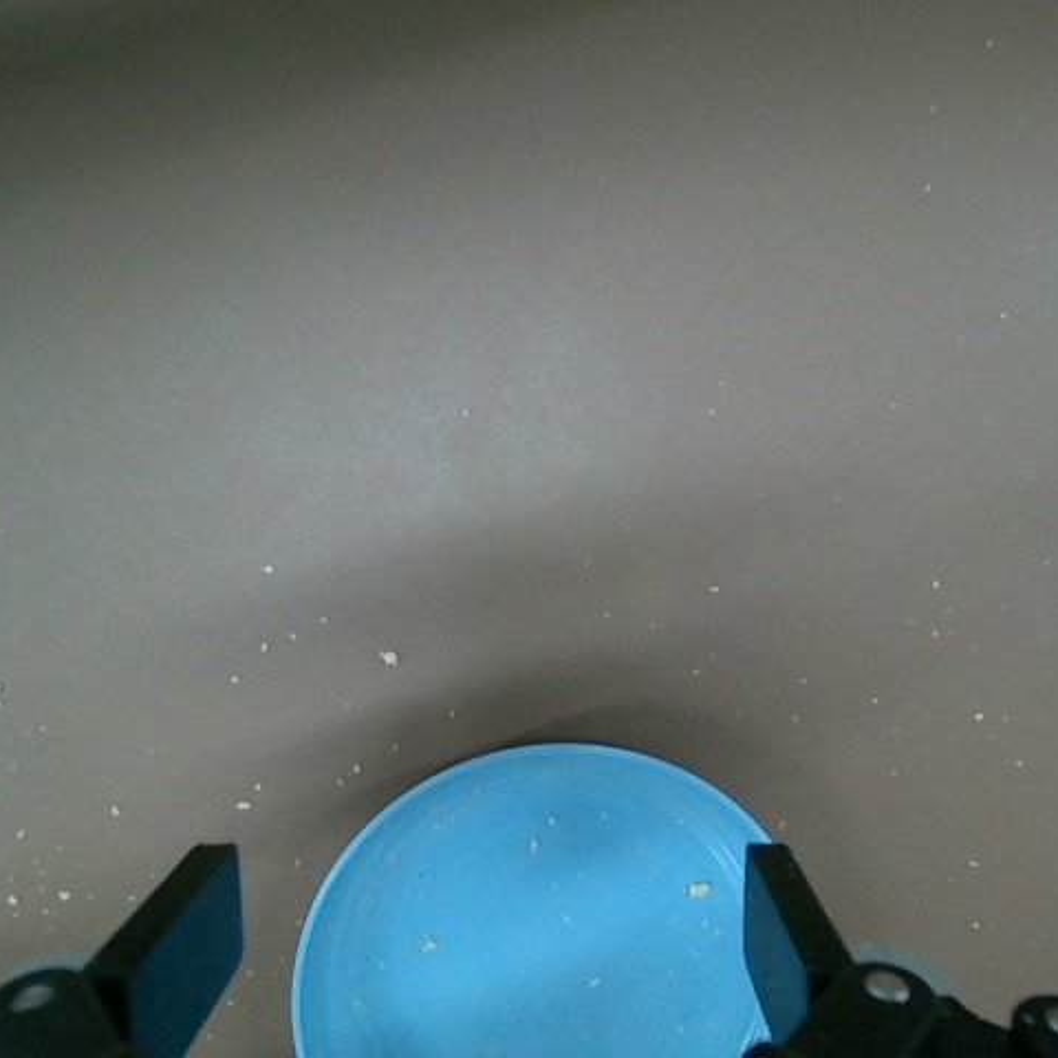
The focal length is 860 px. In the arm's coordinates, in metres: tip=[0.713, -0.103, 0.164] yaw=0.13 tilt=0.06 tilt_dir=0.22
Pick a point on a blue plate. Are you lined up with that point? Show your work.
Blue plate: at (538, 902)
Where the gripper would land: (497, 662)
Error right in the picture ≈ 0.014 m
Error up in the picture ≈ -0.095 m
Picture right, in the arm's axes = (cos(yaw), sin(yaw)) = (cos(0.13), sin(0.13)) = (0.992, 0.130)
Picture up, in the arm's axes = (-sin(yaw), cos(yaw)) = (-0.130, 0.992)
Move = error right × picture right + error up × picture up = 0.014 × (0.992, 0.130) + (-0.095) × (-0.130, 0.992) = (0.026, -0.092) m
Goal = tip + move = (0.713, -0.103) + (0.026, -0.092) = (0.739, -0.195) m
Length of the move = √(0.026² + (-0.092)²) = 0.096 m
Lined up (within 0.02 m)? 0.096 ≥ 0.02, so no
